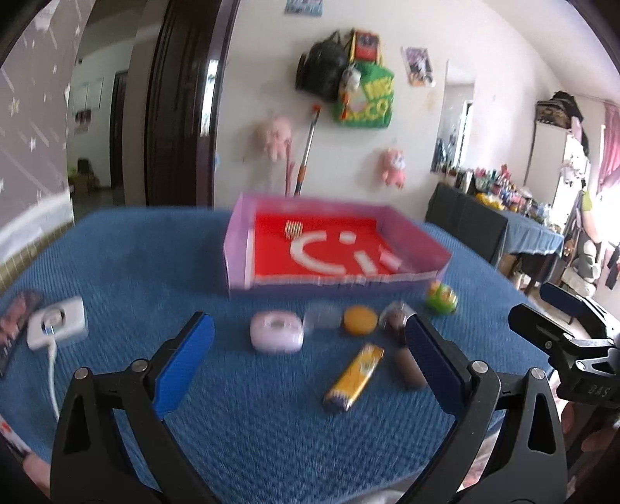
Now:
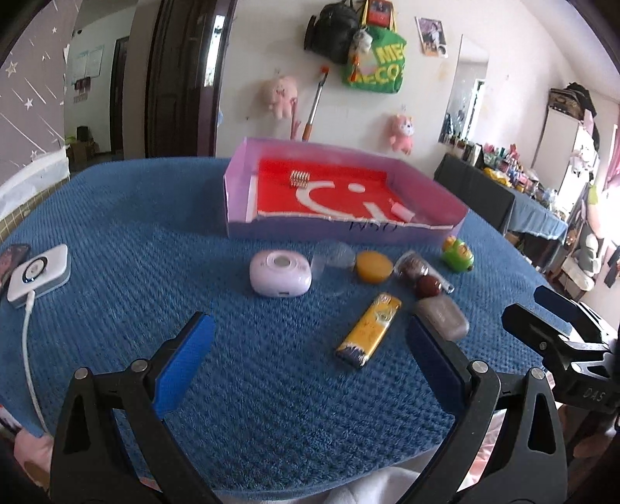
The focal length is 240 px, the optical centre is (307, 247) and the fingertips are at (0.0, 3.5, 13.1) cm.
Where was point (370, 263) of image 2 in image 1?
[356, 318]
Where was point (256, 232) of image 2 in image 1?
[254, 293]
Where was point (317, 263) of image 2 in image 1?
[308, 321]
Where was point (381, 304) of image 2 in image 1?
[366, 355]
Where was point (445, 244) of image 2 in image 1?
[429, 291]
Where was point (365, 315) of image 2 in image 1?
[351, 365]
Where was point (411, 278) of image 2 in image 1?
[394, 328]
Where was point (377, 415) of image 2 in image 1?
[359, 448]
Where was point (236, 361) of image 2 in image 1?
[242, 408]
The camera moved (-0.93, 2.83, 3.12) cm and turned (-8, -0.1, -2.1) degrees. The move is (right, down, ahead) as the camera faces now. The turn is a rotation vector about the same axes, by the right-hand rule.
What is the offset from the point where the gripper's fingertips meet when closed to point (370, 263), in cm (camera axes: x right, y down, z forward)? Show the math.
Same point in image 1: (356, 318)
Lens distortion: too large to triangulate
Estimated depth ~ 22.6 cm
Right of the camera = (x - centre x) * depth / focal length = (370 - 307) * 22.6 / 240 = 5.9 cm
Down from the camera = (y - centre y) * depth / focal length = (263 - 247) * 22.6 / 240 = 1.5 cm
From the fingertips = (right, down, depth) - fingertips = (5.9, 1.5, 22.6) - (0.0, 3.5, 13.1) = (5.9, -2.0, 9.5) cm
Between the fingers? no
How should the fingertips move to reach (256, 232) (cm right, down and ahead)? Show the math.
Same point in image 1: (254, 293)
Lens distortion: too large to triangulate
Estimated depth ~ 23.9 cm
Right of the camera ~ -5.2 cm
Down from the camera ~ -1.6 cm
From the fingertips = (right, down, depth) - fingertips = (-5.2, -1.6, 23.9) - (0.0, 3.5, 13.1) = (-5.2, -5.1, 10.8) cm
Between the fingers? no
